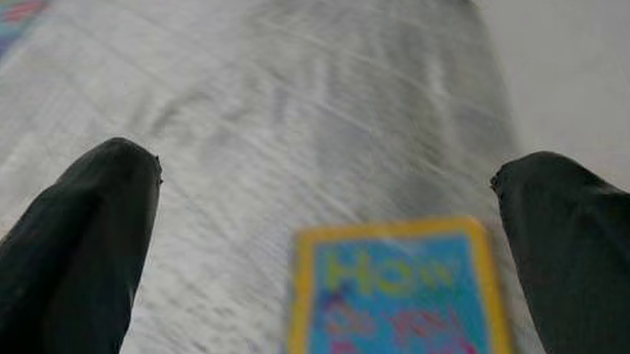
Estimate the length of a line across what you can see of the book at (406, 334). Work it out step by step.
Physical size ≈ 16.7 cm
Opposite edges: (288, 332), (509, 337)
Size in pixels = √((509 - 288)² + (337 - 332)²) = 221 px
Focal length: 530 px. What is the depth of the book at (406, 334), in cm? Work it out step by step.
Distance = focal length × physical size / size in pixels = 530 × 16.7 / 221 = 40.0 cm
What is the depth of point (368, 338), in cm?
40.4
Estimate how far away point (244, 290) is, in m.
0.477
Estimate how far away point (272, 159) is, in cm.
59.8
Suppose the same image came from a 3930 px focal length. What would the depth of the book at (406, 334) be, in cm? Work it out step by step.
Distance = focal length × physical size / size in pixels = 3930 × 16.7 / 221 = 297.0 cm
